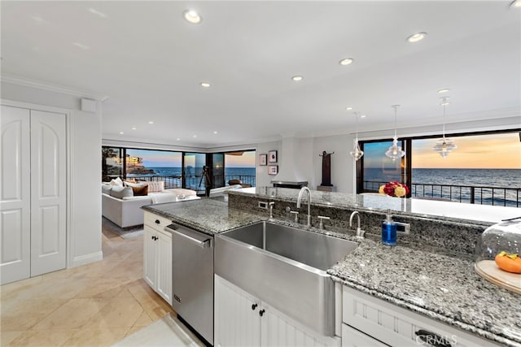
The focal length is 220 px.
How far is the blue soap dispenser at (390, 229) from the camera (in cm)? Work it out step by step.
Opposite edges: (389, 209), (389, 245)
True size ≈ 21.1 cm
Size in pixels = 245 − 209 = 36 px
Depth = focal length × true size ÷ size in pixels = 220 × 21.1 ÷ 36 = 128.9 cm
